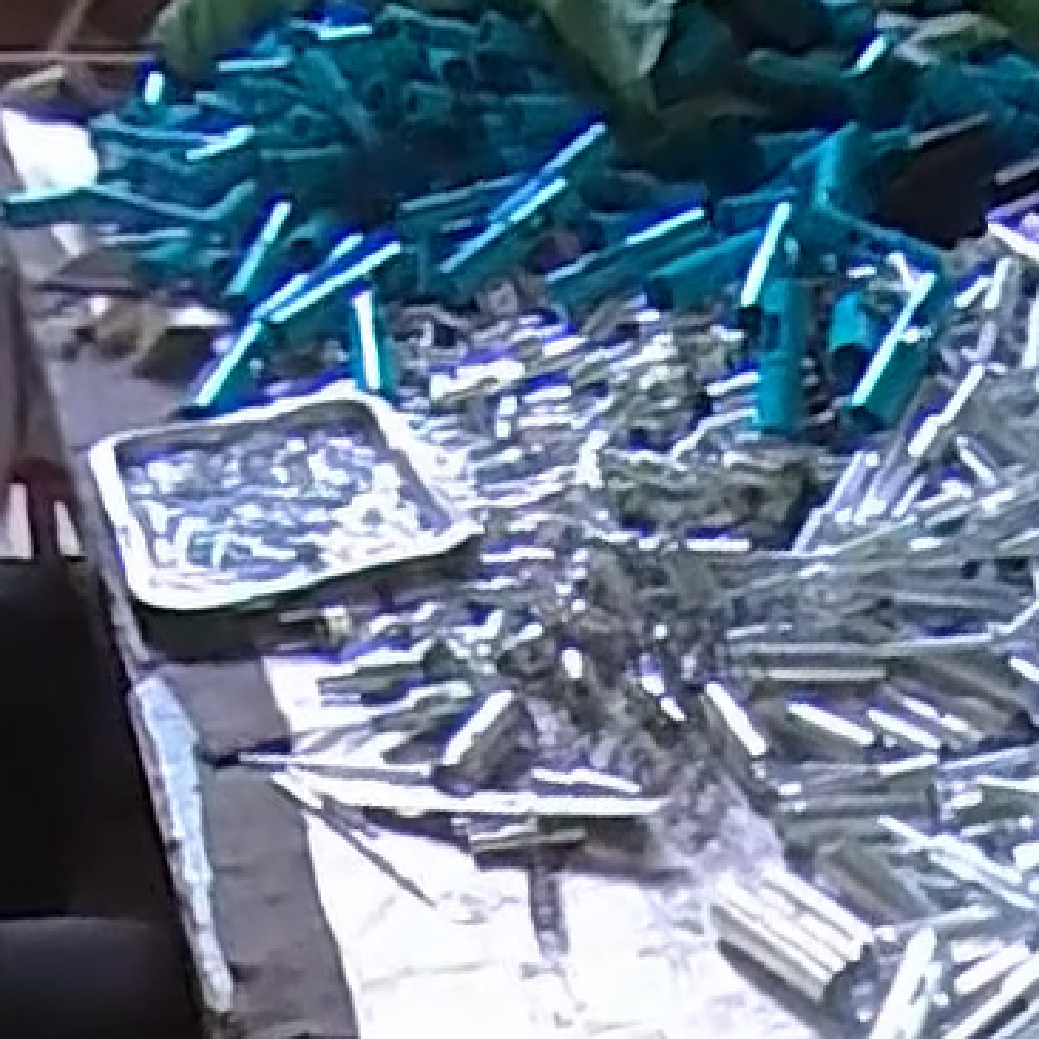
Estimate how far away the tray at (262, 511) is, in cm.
106.3
